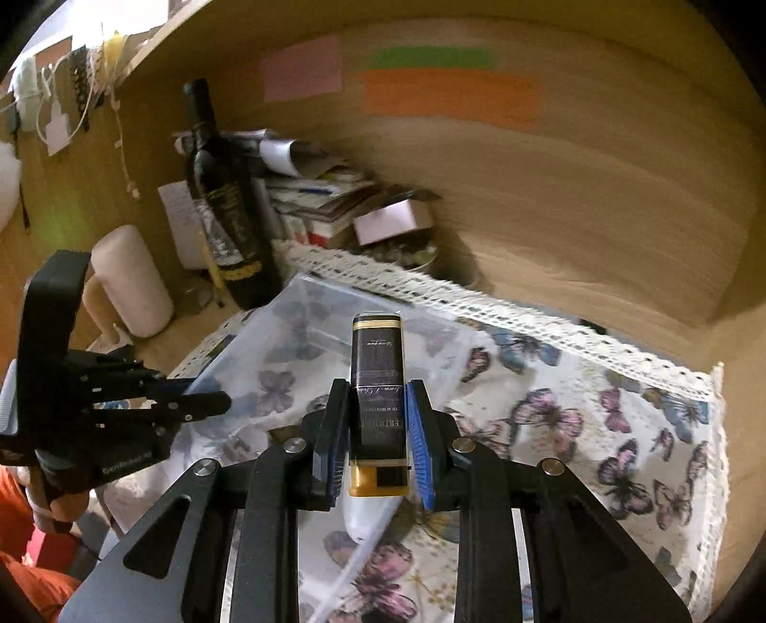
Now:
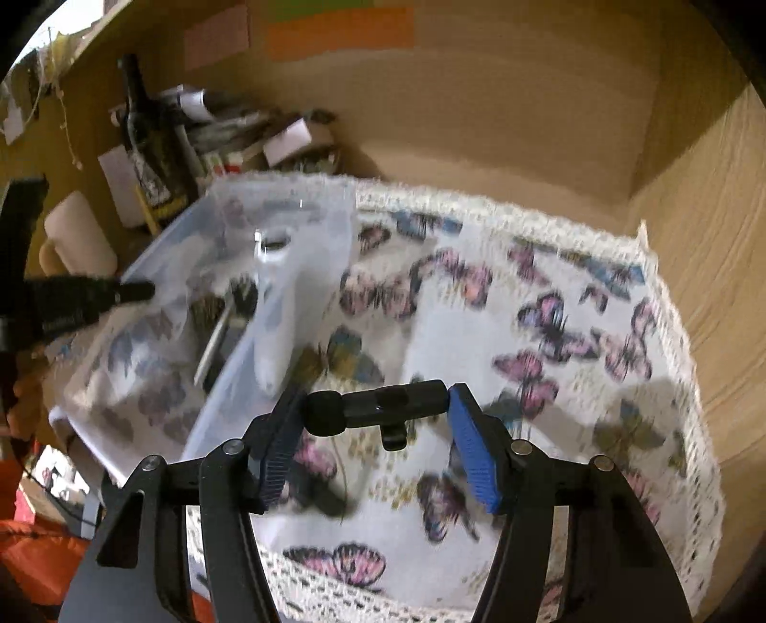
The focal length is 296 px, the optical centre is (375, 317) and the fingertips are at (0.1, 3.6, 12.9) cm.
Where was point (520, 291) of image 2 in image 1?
[604, 443]
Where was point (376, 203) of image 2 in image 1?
[477, 318]
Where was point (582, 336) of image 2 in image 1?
[645, 489]
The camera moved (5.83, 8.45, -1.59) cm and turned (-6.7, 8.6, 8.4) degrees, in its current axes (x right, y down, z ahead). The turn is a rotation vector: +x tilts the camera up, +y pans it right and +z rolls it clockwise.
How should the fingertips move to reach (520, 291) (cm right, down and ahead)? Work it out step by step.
Match in image 1: (604, 443)
Lens distortion: too large to triangulate
Estimated depth ≈ 24.9 cm
Right of the camera ≈ 13.4 cm
Down from the camera ≈ -2.4 cm
Offset = (right, down, depth) - fingertips = (13.4, -2.4, 24.9) - (0.1, 3.6, 12.9) = (13.3, -6.0, 12.0) cm
Would the fingertips close on that exact spot? no
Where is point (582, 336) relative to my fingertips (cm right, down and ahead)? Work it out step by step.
Match in image 1: (645, 489)
Lens distortion: too large to triangulate
Estimated depth ≈ 21.3 cm
Right of the camera ≈ 18.2 cm
Down from the camera ≈ 1.7 cm
Offset = (right, down, depth) - fingertips = (18.2, 1.7, 21.3) - (0.1, 3.6, 12.9) = (18.1, -1.9, 8.4) cm
Would the fingertips close on that exact spot? no
